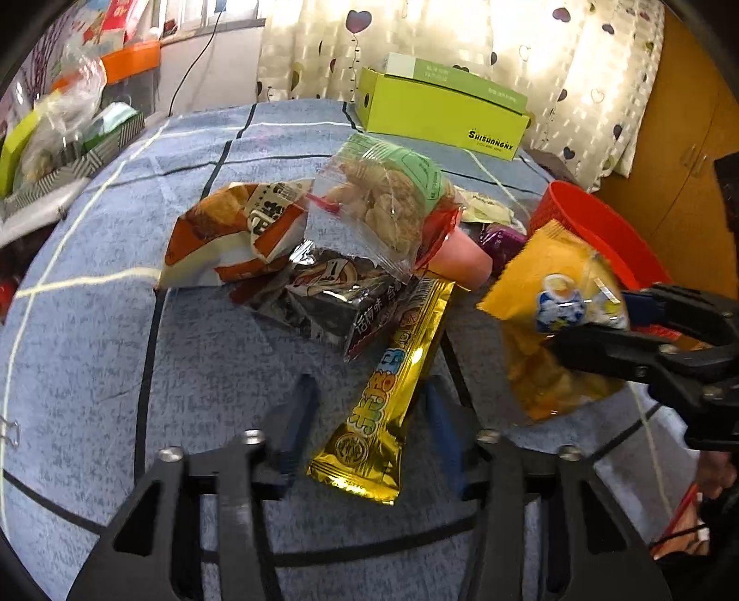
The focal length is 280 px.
The nearer to the camera, of the orange-white bag located at (231, 230) and the yellow chip bag located at (549, 296), is the yellow chip bag.
In this image, the depth of the dark pack located at (332, 296) is roughly 0.13 meters.
Seen from the camera, the green box located at (444, 110) lies further off than the spot at pixel (449, 78) by about 0.04 meters.
Measured from the camera, the green label located at (420, 169) is 0.12 meters away.
Between the red bowl located at (591, 226) and the long gold snack bar located at (383, 407), the distance is 0.38 meters.
From the yellow chip bag located at (549, 296) to the green label located at (420, 169) it is 0.08 meters.
Measured in 3D, the distance from the spot at pixel (269, 120) to the spot at pixel (421, 216) is 0.36 meters.
When the red bowl located at (591, 226) and the long gold snack bar located at (383, 407) are compared by distance to the camera, the closer is the long gold snack bar.
